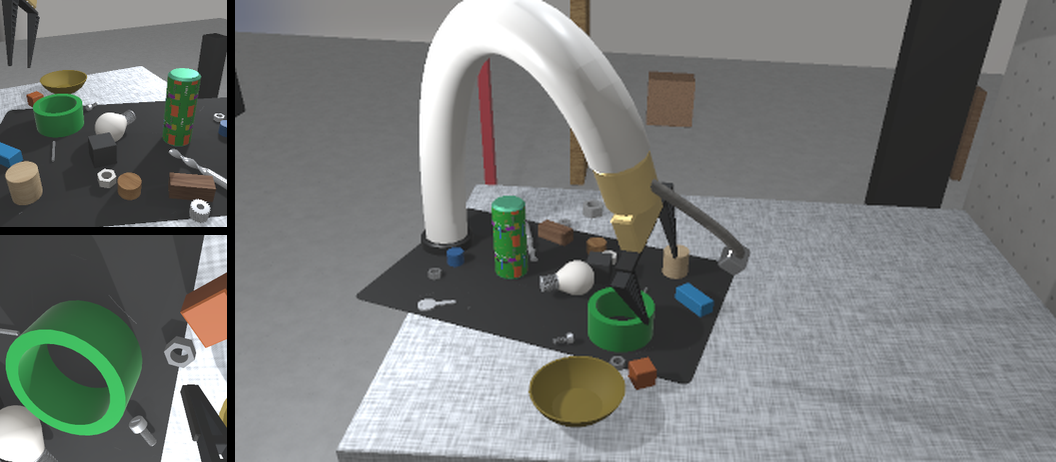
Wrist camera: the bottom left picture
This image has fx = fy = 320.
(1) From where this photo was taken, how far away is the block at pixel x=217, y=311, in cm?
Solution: 19.3 cm
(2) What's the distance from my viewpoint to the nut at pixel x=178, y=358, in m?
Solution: 0.248 m
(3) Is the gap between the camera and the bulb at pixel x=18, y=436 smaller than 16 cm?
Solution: no
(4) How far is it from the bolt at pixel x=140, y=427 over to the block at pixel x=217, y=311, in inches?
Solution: 5.3 in
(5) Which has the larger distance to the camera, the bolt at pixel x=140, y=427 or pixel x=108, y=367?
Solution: the bolt at pixel x=140, y=427
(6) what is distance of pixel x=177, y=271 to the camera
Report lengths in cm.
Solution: 21.8 cm
